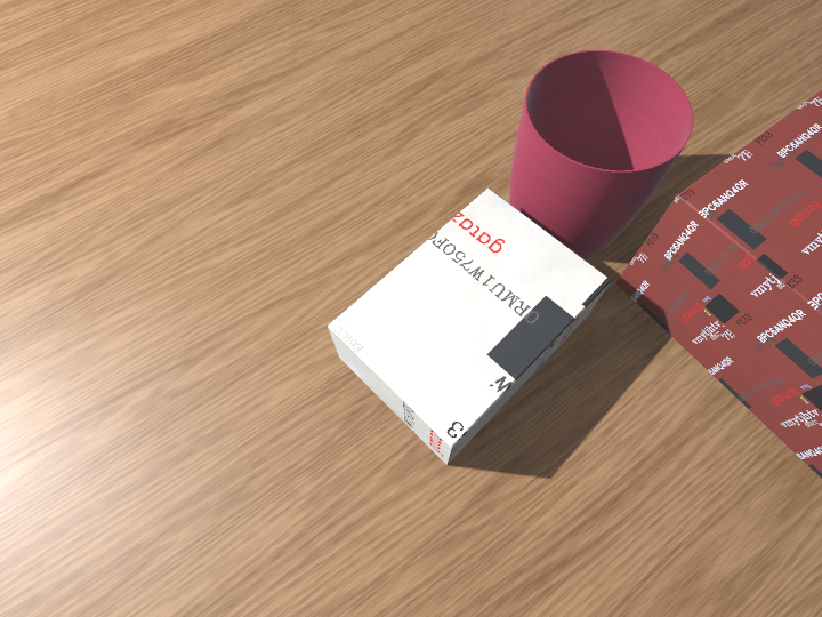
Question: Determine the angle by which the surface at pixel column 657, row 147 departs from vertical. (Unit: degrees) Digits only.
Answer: 2

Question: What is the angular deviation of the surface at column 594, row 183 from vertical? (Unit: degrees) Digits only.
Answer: 0

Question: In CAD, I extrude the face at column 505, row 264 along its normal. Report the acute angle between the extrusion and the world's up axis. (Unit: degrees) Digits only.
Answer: 0

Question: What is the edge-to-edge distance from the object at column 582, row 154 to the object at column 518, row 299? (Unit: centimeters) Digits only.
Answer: 1.4

